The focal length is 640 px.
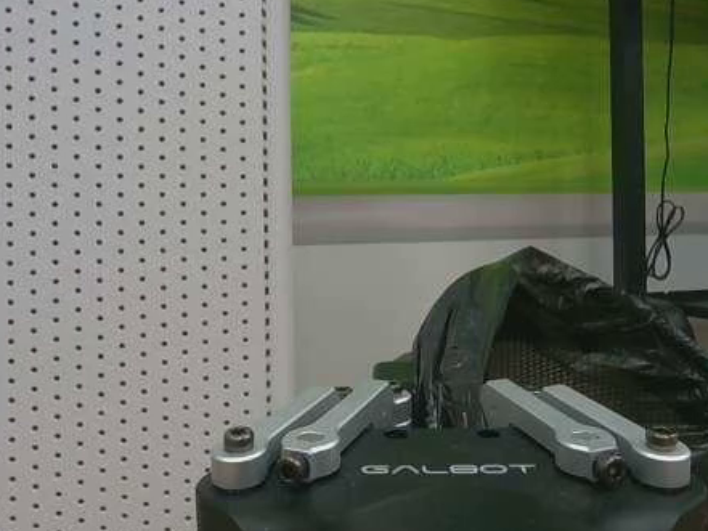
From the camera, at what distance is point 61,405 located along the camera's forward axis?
0.551 metres

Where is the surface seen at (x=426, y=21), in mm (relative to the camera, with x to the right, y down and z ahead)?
(132, -446, 1125)

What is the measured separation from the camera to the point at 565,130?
1.178m

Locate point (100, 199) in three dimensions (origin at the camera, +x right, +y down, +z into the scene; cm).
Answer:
(-21.5, -5.7, 54.8)

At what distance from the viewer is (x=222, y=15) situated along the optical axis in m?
0.559

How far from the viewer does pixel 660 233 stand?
1192 millimetres

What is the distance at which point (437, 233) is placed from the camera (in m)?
1.147

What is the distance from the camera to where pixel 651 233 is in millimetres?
1218

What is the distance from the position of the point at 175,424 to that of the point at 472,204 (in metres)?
0.740

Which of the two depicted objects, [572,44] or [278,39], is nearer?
[278,39]

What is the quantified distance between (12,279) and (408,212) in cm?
71.7

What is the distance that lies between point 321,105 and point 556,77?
0.455 metres

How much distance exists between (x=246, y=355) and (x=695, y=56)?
113.5 cm

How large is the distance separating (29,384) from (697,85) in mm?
1266

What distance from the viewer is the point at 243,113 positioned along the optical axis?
1.859ft

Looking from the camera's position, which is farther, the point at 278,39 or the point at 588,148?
the point at 588,148

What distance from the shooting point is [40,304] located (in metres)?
0.544

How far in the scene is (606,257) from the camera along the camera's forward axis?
120.5 centimetres

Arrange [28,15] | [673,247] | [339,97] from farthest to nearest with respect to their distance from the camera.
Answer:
[673,247]
[339,97]
[28,15]

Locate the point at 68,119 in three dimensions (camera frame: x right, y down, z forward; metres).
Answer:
(-0.240, -0.124, 0.541)

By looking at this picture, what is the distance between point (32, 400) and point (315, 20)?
0.796 metres

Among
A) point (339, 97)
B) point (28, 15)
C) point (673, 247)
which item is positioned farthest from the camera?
point (673, 247)

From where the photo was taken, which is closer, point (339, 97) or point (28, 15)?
point (28, 15)
